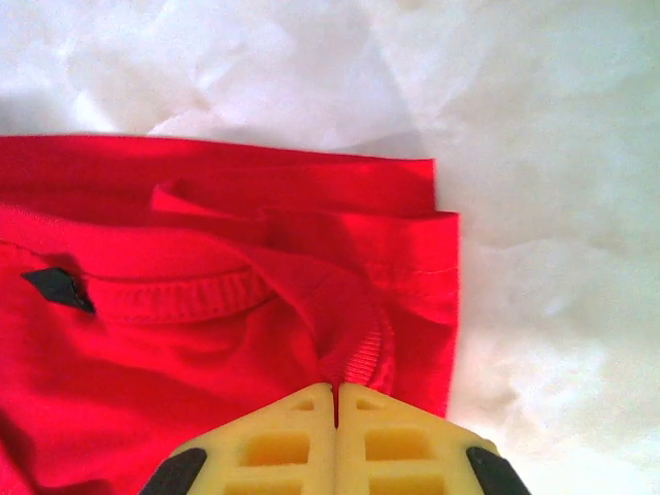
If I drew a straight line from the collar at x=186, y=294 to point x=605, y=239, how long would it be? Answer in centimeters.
A straight line from the collar at x=186, y=294 to point x=605, y=239 would be 12 cm long.
